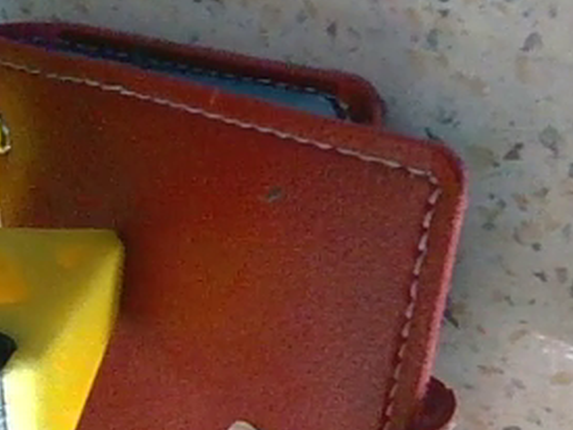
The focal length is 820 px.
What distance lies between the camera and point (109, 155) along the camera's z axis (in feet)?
0.395

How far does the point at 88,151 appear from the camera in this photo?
12.3 centimetres

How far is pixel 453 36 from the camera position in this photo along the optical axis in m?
0.104

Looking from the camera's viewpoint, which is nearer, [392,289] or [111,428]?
[392,289]

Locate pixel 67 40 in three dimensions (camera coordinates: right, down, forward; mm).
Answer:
(-35, -28, 135)

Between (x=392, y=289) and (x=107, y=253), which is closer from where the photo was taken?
(x=392, y=289)

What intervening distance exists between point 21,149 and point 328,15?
0.055 metres

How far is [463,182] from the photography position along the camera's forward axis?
9.1cm

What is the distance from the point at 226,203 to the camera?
11.0 cm

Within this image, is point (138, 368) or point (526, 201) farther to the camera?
point (138, 368)

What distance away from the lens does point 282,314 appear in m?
0.109

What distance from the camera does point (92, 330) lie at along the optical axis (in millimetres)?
115

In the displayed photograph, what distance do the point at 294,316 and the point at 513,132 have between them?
3.7cm

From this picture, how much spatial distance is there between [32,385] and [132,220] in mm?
33

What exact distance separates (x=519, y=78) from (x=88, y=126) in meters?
0.061

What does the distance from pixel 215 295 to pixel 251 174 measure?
2.0 cm

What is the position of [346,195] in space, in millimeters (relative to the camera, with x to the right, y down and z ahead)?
(7, -2, 99)

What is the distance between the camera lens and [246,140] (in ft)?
0.345

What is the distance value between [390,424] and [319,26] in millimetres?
54

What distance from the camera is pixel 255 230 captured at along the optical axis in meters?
0.108

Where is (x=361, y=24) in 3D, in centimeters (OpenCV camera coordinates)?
(1.0, -2.5, 11.0)
